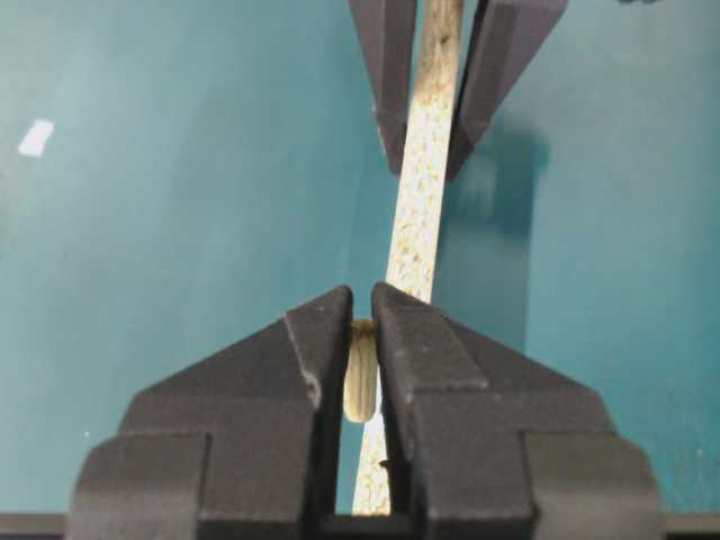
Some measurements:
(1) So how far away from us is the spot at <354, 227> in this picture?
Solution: 30.9 centimetres
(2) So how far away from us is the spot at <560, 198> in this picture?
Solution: 31.3 centimetres
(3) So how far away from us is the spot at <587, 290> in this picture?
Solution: 29.5 centimetres
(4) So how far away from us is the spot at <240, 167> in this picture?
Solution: 32.4 centimetres
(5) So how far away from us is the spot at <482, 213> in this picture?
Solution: 31.1 centimetres
